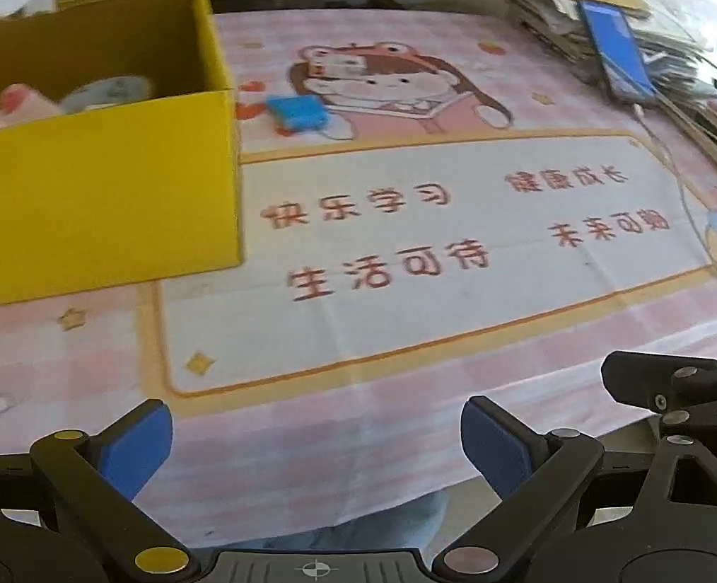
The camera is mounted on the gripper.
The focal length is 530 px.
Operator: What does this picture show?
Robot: A gripper's two fingers are in front of a table with a pink cartoon-print tablecloth, which holds an open yellow box, a small blue item, a phone and a stack of papers.
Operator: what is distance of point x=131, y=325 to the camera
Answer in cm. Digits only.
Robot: 27.6
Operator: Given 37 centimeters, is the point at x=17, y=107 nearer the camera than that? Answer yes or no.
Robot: yes
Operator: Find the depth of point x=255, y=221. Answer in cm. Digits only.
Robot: 34.5
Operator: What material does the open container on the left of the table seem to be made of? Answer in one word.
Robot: Cardboard
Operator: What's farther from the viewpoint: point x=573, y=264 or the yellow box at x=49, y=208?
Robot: point x=573, y=264
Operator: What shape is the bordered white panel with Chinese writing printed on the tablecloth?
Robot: A rectangle with rounded corners
